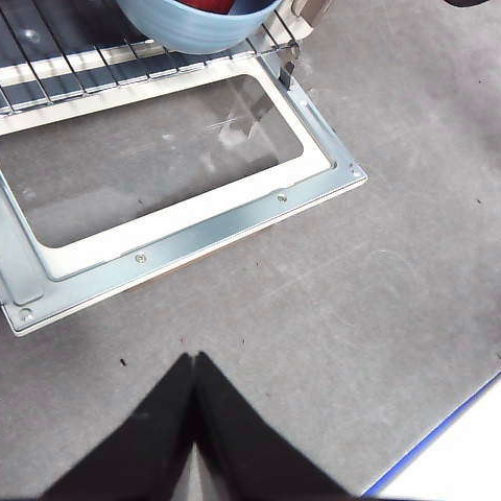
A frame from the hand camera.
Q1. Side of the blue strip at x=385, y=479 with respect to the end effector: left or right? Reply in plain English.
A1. For alignment with the blue strip at x=385, y=479, the direction of travel is right.

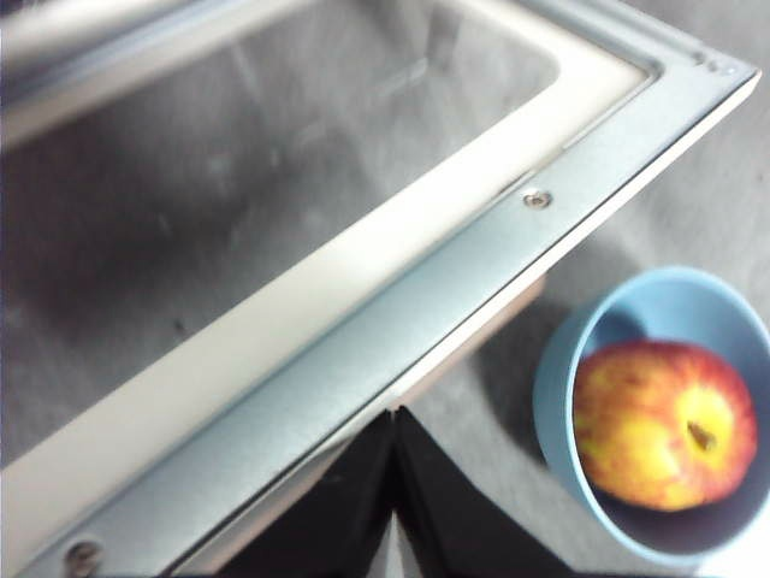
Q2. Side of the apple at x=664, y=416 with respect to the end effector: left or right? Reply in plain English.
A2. For alignment with the apple at x=664, y=416, the direction of travel is right.

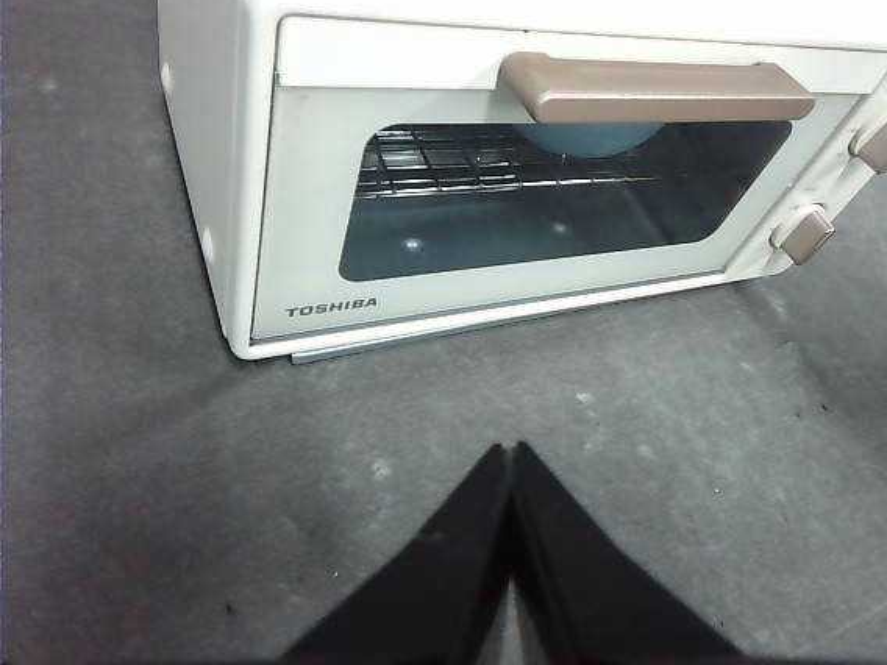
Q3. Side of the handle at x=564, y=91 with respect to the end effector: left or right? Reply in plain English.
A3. For alignment with the handle at x=564, y=91, the direction of travel is right.

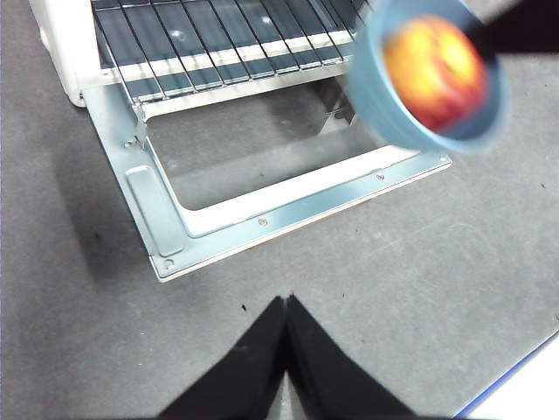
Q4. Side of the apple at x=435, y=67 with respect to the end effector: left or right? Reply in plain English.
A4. For alignment with the apple at x=435, y=67, the direction of travel is right.

